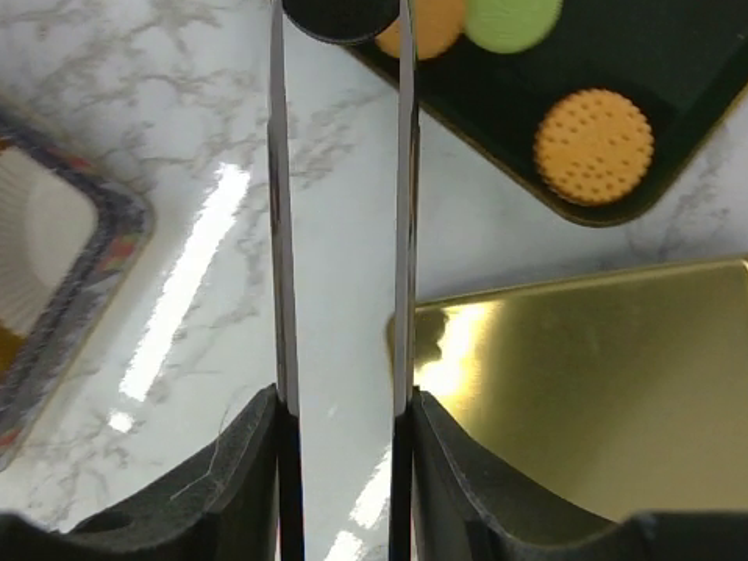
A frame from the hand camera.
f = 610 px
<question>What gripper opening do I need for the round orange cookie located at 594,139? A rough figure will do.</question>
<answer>48 mm</answer>
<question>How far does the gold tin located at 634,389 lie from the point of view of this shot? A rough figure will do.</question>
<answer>286 mm</answer>
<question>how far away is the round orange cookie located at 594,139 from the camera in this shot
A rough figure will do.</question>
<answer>258 mm</answer>
